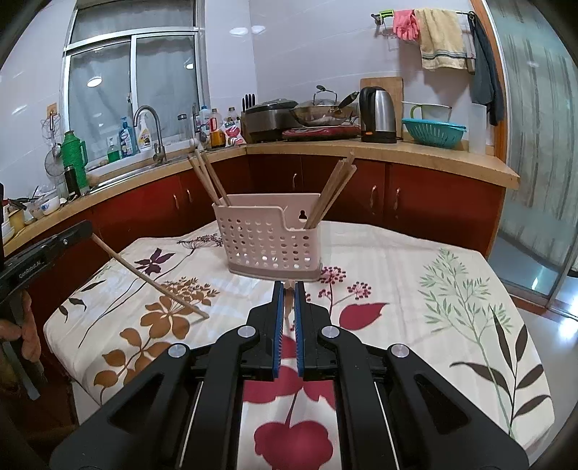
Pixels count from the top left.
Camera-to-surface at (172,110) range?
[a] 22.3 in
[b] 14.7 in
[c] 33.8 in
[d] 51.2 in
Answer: [d]
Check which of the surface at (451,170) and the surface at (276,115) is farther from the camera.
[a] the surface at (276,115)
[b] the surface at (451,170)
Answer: [a]
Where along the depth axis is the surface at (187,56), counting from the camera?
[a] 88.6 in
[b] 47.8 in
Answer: [b]
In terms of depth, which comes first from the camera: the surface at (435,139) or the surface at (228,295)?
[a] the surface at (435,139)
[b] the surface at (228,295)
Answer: [b]
